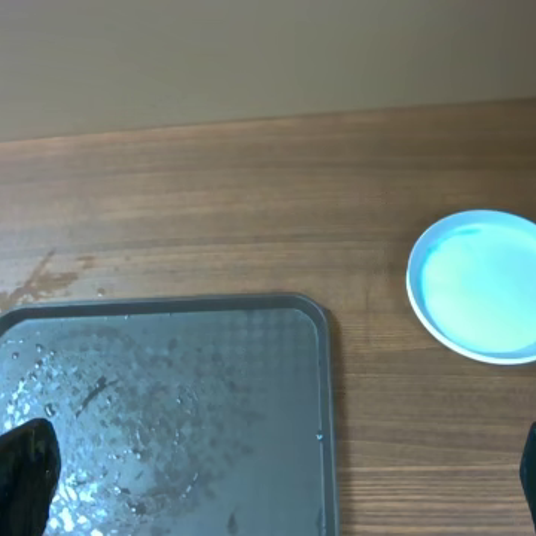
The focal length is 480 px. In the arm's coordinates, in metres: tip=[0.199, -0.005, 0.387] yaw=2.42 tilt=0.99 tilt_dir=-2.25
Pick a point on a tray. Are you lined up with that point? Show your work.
Tray: at (198, 402)
Where the gripper would land, going straight down: below the picture
Offset right in the picture ≈ -0.124 m
Offset up in the picture ≈ 0.127 m
Picture right, in the arm's axes = (cos(yaw), sin(yaw)) = (cos(2.42), sin(2.42)) = (-0.751, 0.661)
Picture up, in the arm's axes = (-sin(yaw), cos(yaw)) = (-0.661, -0.751)
Move = offset right * picture right + offset up * picture up = -0.124 * (-0.751, 0.661) + 0.127 * (-0.661, -0.751) = (0.009, -0.177) m
Target = tip + move = (0.199, -0.005) + (0.009, -0.177) = (0.208, -0.182) m
Length of the move = sqrt(0.009^2 + (-0.177)^2) = 0.177 m
Lined up (within 0.02 m)? 0.177 >= 0.02, so no
